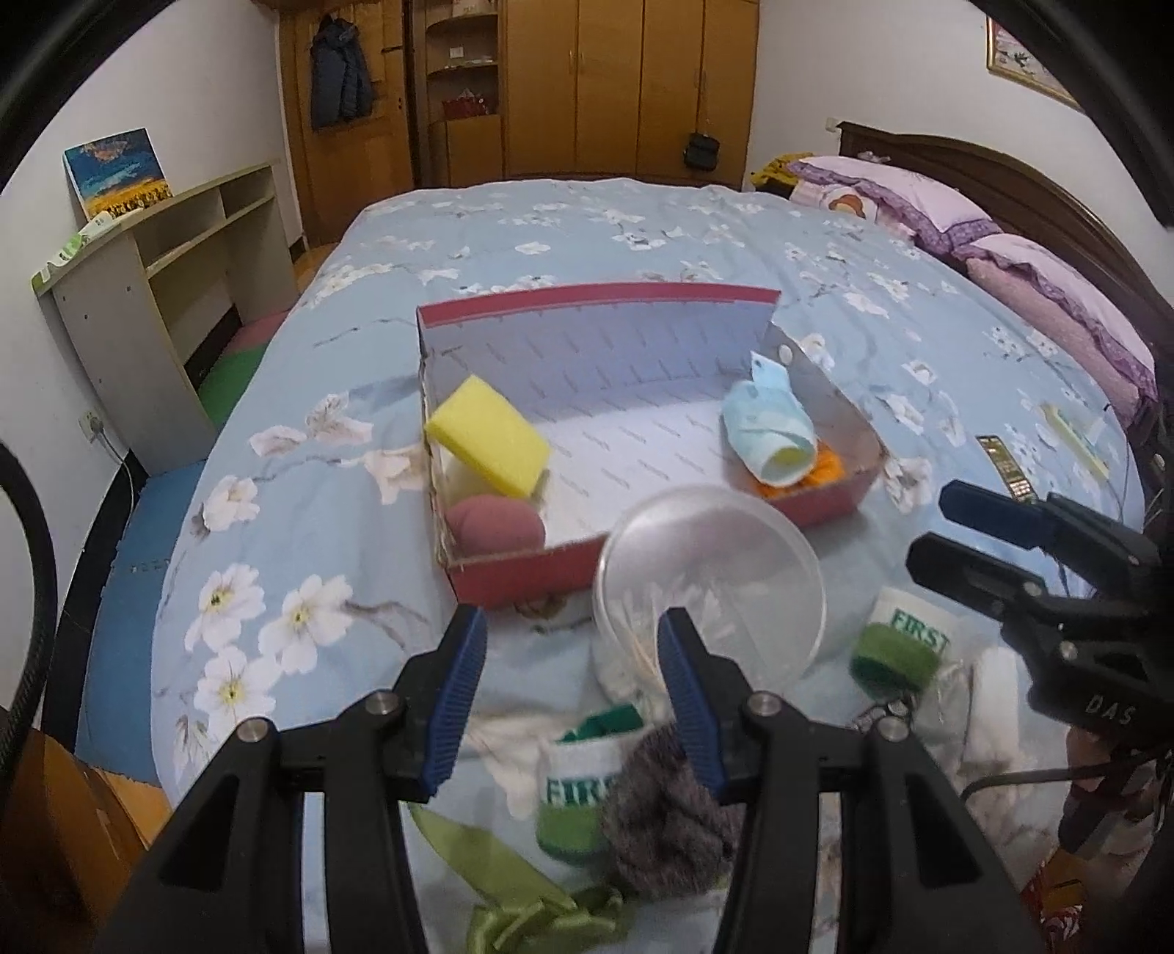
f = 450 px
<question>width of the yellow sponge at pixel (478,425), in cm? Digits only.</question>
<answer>6.7</answer>
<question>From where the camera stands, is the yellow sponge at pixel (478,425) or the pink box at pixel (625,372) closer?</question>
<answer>yellow sponge</answer>
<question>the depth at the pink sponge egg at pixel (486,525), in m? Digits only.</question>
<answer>0.218</answer>
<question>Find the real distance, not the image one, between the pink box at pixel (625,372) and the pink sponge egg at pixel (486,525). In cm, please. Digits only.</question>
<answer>19.0</answer>
